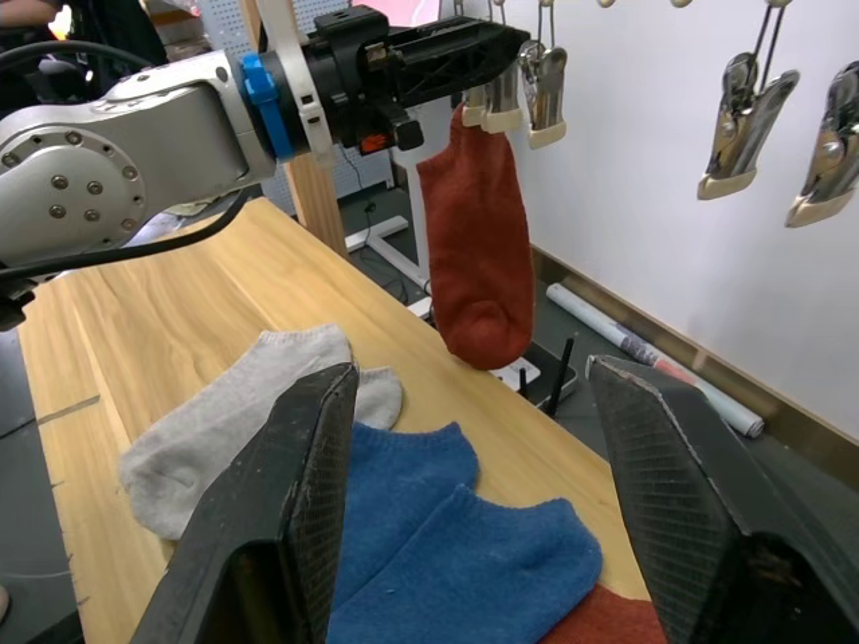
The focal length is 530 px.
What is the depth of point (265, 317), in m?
0.478
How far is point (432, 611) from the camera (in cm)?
26.3
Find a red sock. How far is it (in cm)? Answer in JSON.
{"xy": [481, 274], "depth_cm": 37.4}
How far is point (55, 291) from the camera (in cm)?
55.7
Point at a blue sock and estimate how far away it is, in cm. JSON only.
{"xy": [487, 573], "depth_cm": 27.7}
